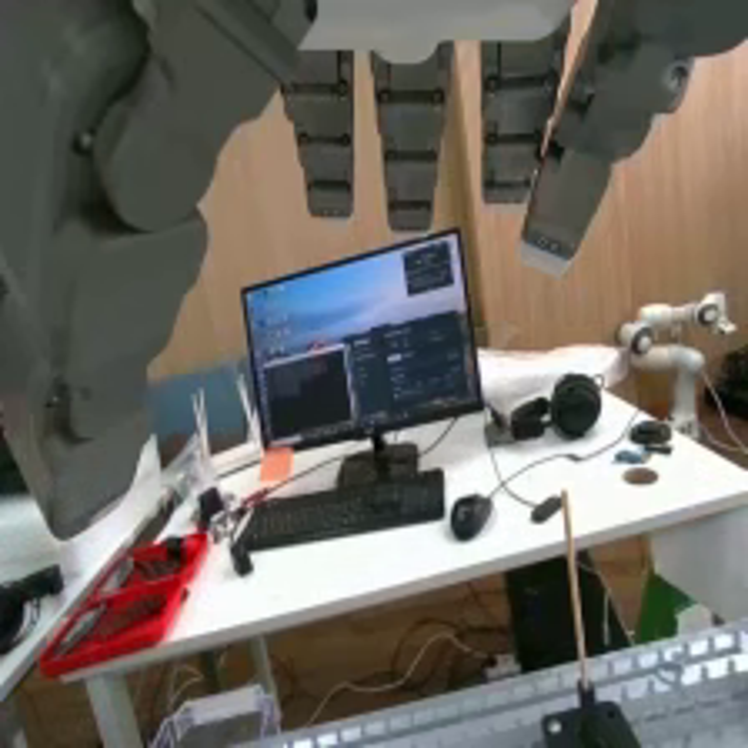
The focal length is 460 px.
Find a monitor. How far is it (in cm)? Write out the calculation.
Location: (375, 345)
Opposite edges: (252, 362), (469, 323)
Span in pixels = sqrt((469 - 252)**2 + (362 - 323)**2) = 220 px
True span ~ 53.0 cm
Depth = focal length * true span / span in pixels = 460 * 53.0 / 220 = 110.8 cm
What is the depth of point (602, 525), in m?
0.745
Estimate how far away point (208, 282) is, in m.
2.692
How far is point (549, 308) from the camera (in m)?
2.572
